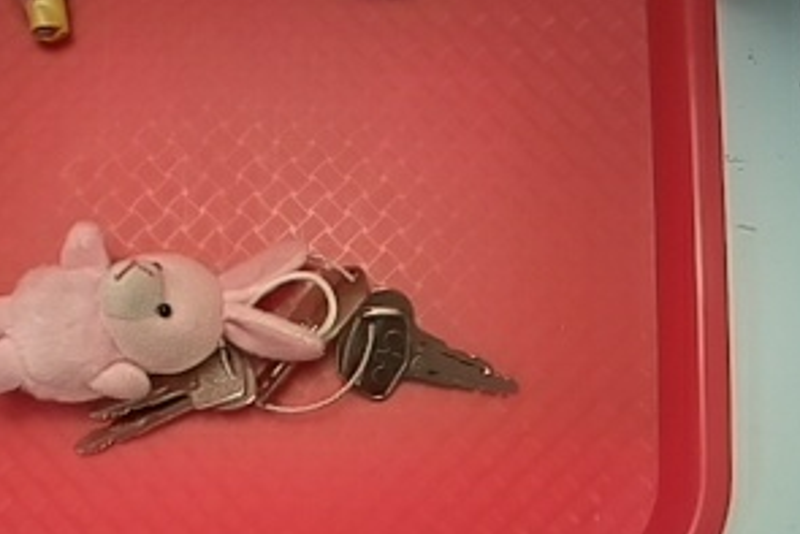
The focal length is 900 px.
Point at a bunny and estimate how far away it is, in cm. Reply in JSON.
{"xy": [93, 321], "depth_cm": 26.8}
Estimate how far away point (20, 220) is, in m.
0.301
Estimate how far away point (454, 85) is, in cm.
30.2
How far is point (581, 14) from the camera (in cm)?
30.4
